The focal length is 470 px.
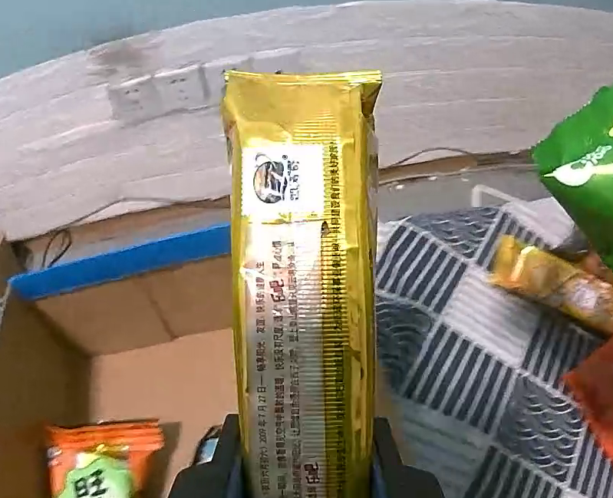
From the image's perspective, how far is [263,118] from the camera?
108 mm

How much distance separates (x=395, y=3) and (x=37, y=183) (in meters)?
0.760

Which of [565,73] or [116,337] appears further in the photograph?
[565,73]

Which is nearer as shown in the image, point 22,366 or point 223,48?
point 22,366

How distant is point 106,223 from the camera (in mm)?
965

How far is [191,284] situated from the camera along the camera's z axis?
33.1 centimetres

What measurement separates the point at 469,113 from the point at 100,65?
0.725 meters

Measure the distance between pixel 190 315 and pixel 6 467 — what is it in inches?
7.19

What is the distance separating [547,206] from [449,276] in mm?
146

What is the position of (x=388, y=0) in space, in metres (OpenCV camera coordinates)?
(0.140, -0.433, 0.725)

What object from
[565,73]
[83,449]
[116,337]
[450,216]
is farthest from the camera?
[565,73]

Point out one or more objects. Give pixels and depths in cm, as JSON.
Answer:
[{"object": "long gold snack packet", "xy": [302, 404], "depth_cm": 9.5}, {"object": "cardboard box", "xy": [122, 358], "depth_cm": 36.4}]

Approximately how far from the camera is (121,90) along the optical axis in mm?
754

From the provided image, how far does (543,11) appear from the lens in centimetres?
76.1

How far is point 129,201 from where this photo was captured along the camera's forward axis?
3.076 feet

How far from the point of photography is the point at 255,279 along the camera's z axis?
100 millimetres

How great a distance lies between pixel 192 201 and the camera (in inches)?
38.49

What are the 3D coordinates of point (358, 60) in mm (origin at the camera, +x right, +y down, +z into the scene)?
(94, -345, 807)
